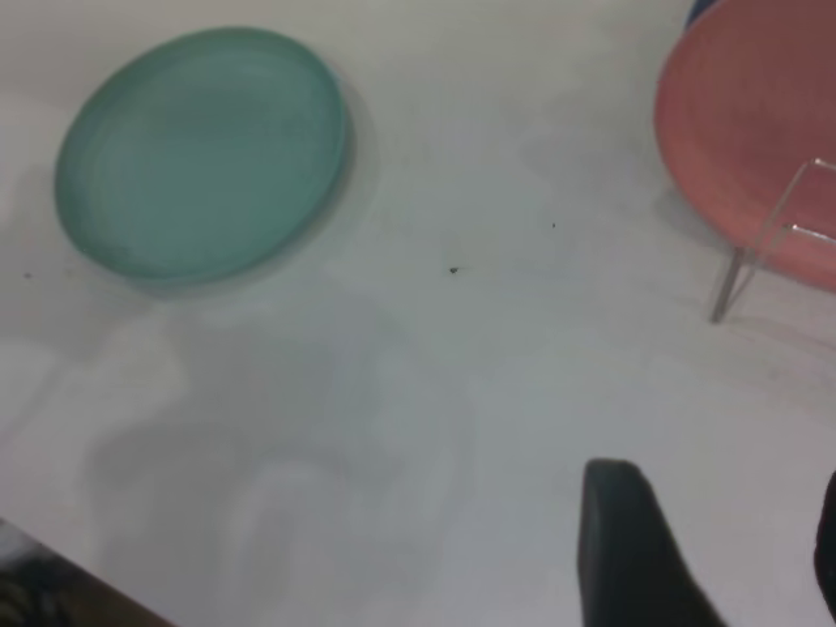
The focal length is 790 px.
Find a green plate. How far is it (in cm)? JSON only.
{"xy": [203, 150], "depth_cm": 54.6}
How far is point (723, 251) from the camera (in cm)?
44.1
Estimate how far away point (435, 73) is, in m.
0.539
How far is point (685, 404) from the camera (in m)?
0.410
